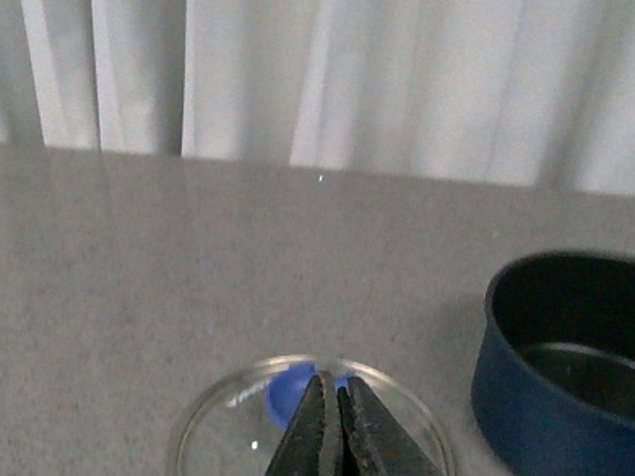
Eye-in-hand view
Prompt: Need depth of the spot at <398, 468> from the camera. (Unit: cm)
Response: 7.6 centimeters

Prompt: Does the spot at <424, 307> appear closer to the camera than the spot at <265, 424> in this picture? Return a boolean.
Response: false

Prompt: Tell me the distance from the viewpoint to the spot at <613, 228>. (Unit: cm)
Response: 66.7 centimeters

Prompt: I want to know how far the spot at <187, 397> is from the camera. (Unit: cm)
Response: 42.4 centimeters

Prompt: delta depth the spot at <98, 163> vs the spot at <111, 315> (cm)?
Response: 25.7 centimeters

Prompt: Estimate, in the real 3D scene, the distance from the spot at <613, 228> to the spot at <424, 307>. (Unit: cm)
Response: 25.8 centimeters

